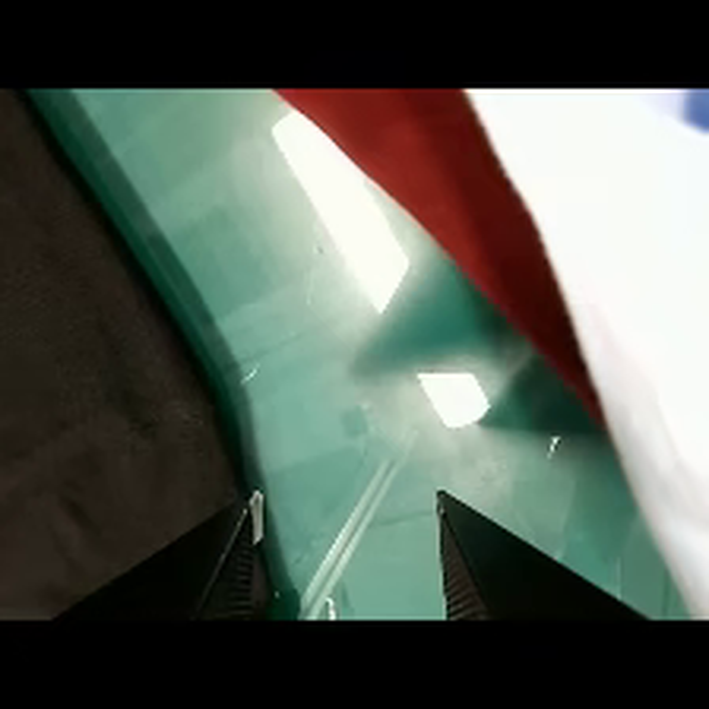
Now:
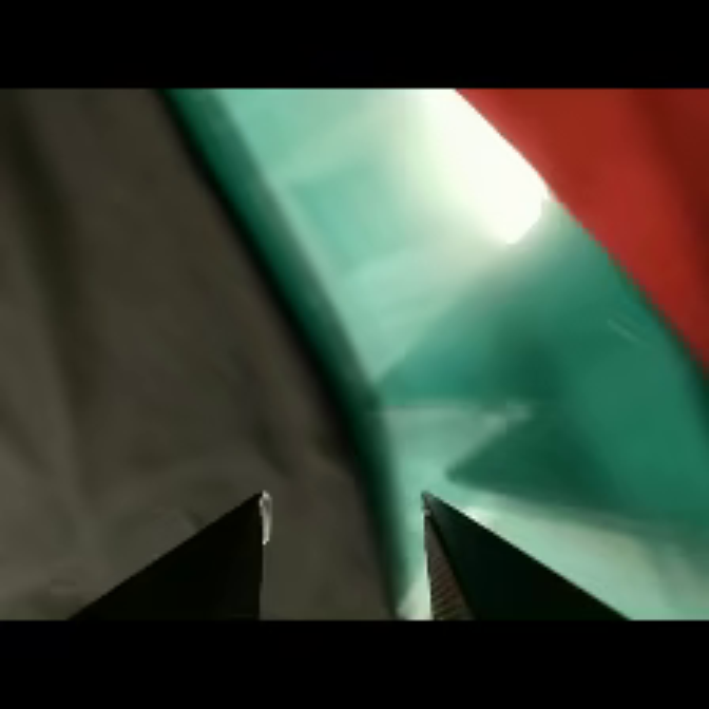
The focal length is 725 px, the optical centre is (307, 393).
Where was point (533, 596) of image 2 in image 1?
on the gripper
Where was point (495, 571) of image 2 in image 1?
on the gripper
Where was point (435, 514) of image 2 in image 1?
on the gripper
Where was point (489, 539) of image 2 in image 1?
on the gripper
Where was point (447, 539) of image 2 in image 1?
on the gripper
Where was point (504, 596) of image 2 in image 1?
on the gripper
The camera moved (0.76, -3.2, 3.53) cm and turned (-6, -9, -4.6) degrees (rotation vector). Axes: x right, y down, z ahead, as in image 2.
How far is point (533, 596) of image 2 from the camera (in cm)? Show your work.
In image 1: it moves with the camera, so can't triangulate
Estimated depth: about 13.4 cm
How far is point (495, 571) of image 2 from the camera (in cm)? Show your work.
In image 1: it moves with the camera, so can't triangulate
Estimated depth: about 14.6 cm
